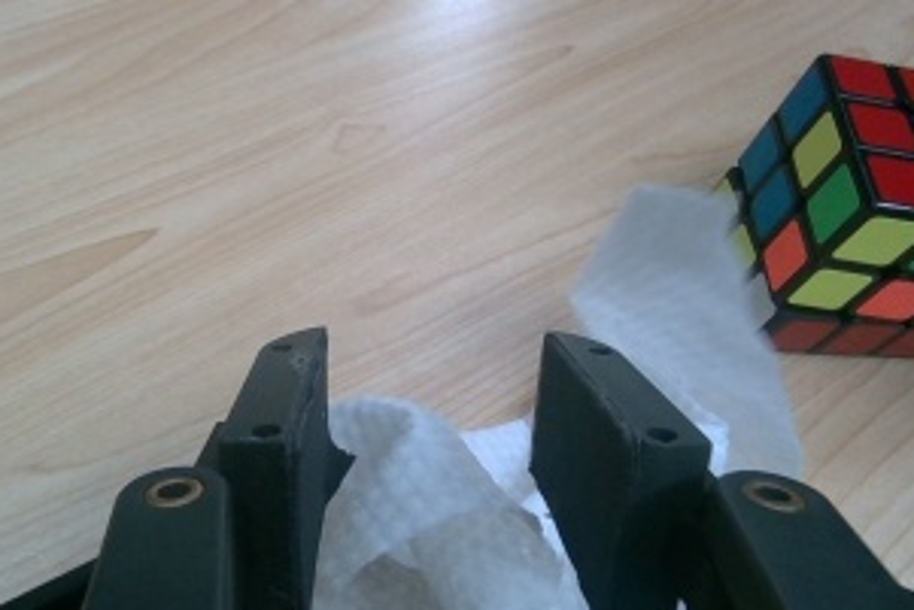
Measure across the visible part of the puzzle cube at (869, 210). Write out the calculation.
Physical size ≈ 7.9 cm
Endpoints: (869, 62), (869, 353)
Size in pixels = 353 − 62 = 291 px
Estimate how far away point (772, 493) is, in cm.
6.9
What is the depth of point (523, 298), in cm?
19.1
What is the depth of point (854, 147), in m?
0.153
